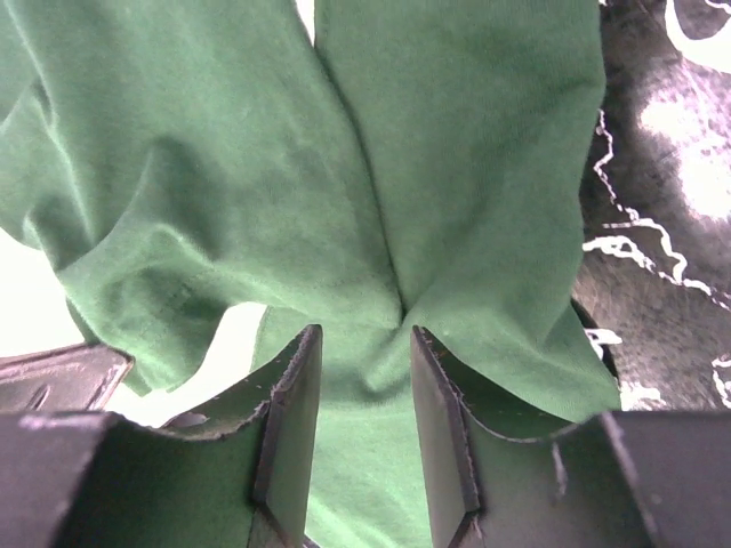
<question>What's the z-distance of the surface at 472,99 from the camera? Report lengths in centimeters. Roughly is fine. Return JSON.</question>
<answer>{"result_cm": 12}</answer>
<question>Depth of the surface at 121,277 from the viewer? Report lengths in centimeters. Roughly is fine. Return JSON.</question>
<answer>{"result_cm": 16}</answer>
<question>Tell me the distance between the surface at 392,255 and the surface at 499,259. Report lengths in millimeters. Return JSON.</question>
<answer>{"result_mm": 38}</answer>
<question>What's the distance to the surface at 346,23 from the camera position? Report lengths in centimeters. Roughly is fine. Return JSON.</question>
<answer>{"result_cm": 13}</answer>
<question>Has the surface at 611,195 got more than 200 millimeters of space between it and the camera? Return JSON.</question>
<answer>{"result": false}</answer>
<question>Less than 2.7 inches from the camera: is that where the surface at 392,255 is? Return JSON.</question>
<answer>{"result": false}</answer>
